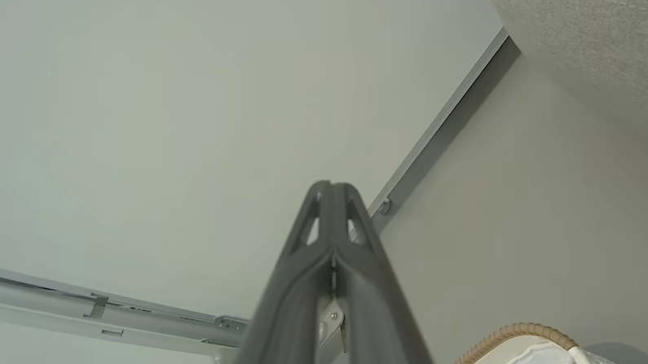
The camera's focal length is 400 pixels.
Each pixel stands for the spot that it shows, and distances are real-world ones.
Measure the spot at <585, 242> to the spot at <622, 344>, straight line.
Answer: About 12.1 centimetres.
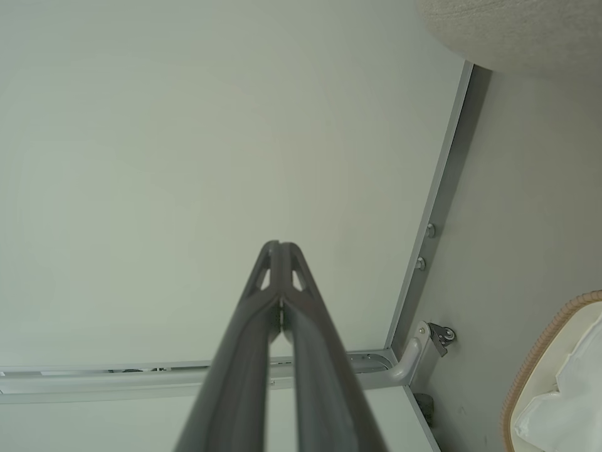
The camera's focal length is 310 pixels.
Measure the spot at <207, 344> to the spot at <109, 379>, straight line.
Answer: About 25.4 centimetres.
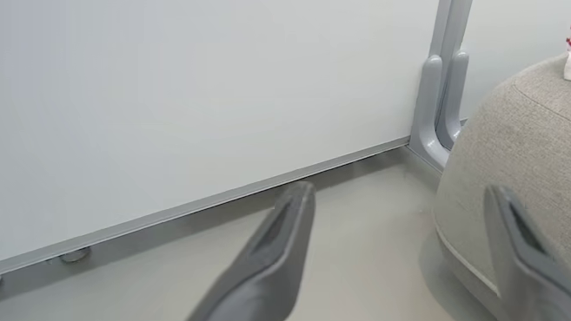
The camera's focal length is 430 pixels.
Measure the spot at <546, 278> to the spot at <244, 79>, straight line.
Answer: About 52.2 centimetres.
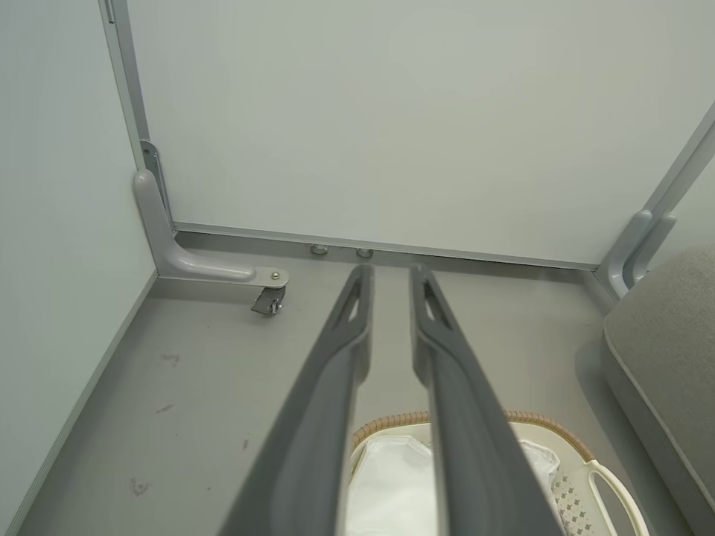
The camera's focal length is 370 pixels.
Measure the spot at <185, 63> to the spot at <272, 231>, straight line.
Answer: About 31.3 centimetres.
